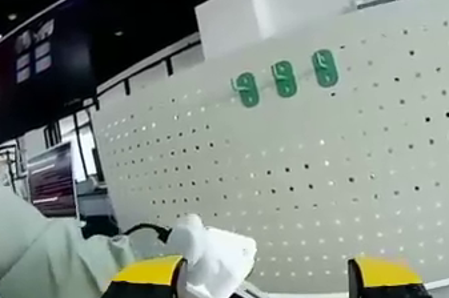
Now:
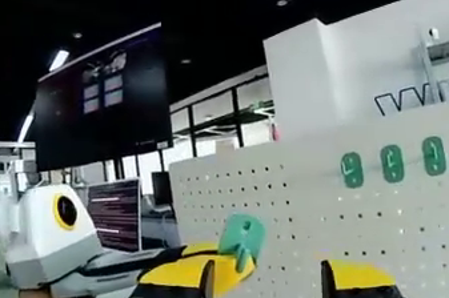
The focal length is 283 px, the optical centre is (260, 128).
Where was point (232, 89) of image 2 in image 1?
[166, 59]
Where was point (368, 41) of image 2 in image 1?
[300, 3]
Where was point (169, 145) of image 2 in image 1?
[94, 102]
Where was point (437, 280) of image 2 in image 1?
[348, 195]
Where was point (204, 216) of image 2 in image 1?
[124, 159]
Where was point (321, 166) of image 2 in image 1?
[220, 91]
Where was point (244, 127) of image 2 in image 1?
hidden
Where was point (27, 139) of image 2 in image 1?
out of view
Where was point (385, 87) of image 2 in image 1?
hidden
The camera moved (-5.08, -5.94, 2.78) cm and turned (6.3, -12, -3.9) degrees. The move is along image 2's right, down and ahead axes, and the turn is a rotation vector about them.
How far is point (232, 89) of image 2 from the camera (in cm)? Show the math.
Same point in image 1: (166, 59)
Lens distortion: too large to triangulate
Depth by eye ≈ 431.5 cm
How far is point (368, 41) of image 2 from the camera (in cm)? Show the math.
Same point in image 1: (300, 3)
Lens distortion: too large to triangulate
Depth by eye ≈ 270.2 cm
